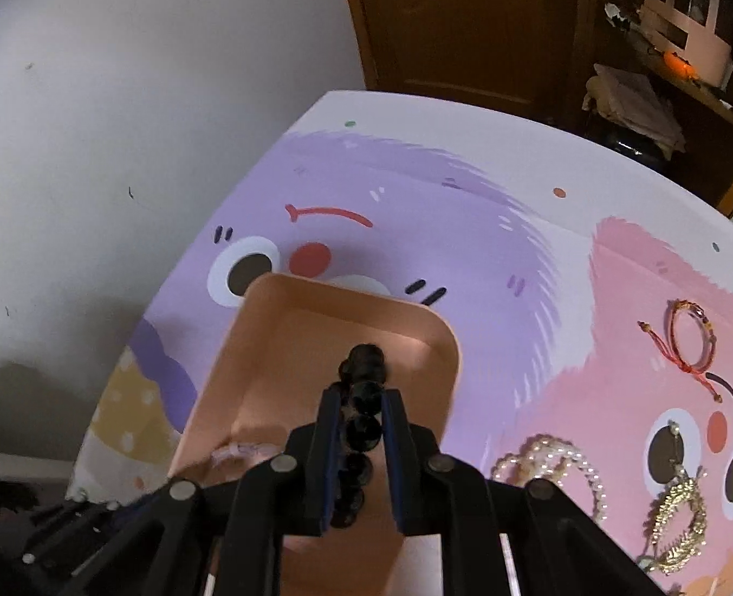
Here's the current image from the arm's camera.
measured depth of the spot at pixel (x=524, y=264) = 22.2 cm
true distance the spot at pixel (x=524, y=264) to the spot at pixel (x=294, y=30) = 106.2 cm
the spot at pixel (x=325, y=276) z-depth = 24.1 cm
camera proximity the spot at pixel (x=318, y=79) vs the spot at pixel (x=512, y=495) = the spot at pixel (x=512, y=495)
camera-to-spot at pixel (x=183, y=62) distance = 53.6 cm
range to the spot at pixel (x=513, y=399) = 18.0 cm
